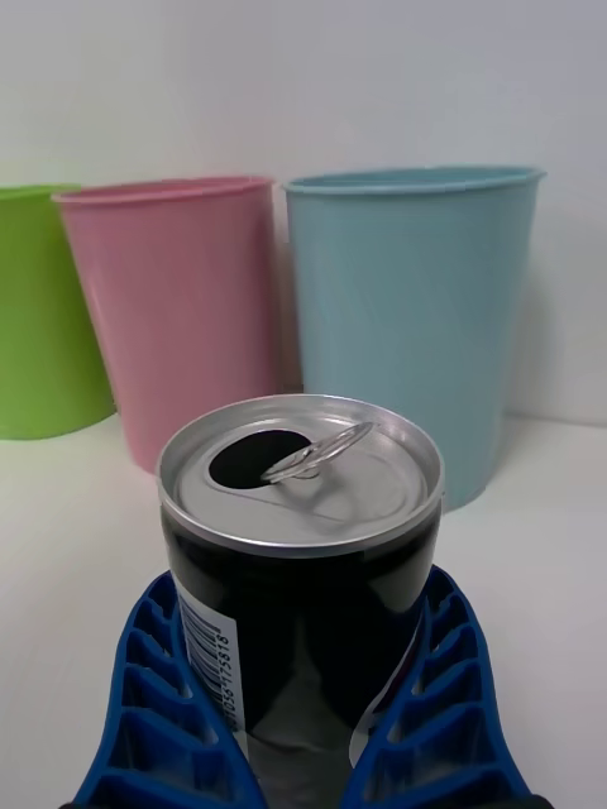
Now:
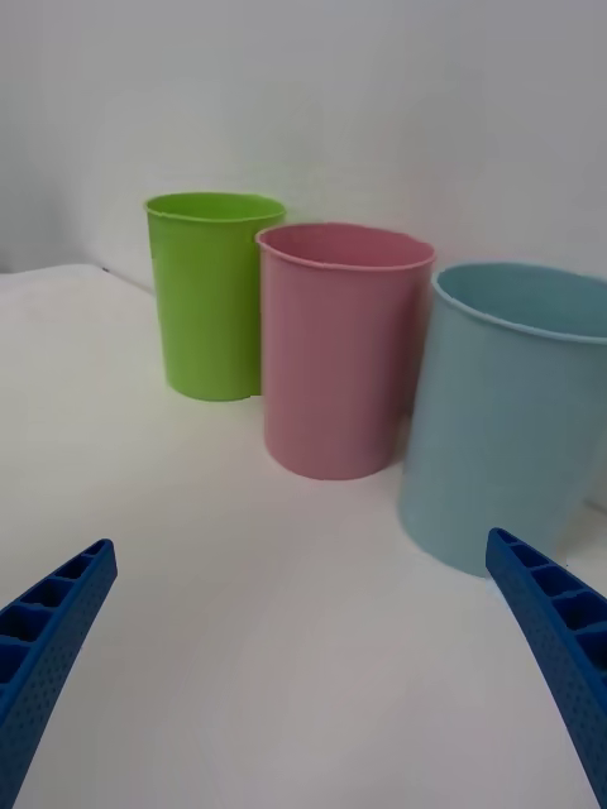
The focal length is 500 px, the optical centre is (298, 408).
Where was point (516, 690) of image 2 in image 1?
[519, 611]
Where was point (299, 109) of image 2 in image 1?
[62, 62]
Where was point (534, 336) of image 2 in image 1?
[418, 188]
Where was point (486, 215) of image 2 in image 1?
[308, 131]
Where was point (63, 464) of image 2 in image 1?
out of view
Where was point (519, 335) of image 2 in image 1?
[401, 192]
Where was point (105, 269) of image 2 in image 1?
out of view
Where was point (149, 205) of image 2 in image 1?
out of view
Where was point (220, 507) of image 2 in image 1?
[97, 543]
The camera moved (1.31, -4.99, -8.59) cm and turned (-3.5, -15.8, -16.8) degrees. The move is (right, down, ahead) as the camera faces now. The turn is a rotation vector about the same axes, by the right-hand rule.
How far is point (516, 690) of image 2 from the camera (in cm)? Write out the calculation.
Match in image 1: (519, 611)
Lens distortion: small
With the camera's turn undone = (519, 611) rotated by (3.5, 15.8, 16.8) degrees = (620, 689)
Parallax in x = 620 - 516 = 104 px
Pixels from centre = 620 - 298 = 322 px
Depth = (focal length × move right - pixels from centre × move ahead) / parallax = (500 × 1.31 - 322 × (-8.59)) / 104 = (655 - (-2765.98)) / 104 = 3420.98 / 104 = 32.9 cm
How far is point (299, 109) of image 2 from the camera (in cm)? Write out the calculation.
Match in image 1: (62, 62)
Lens distortion: too large to triangulate
Depth by eye ≈ 56.4 cm
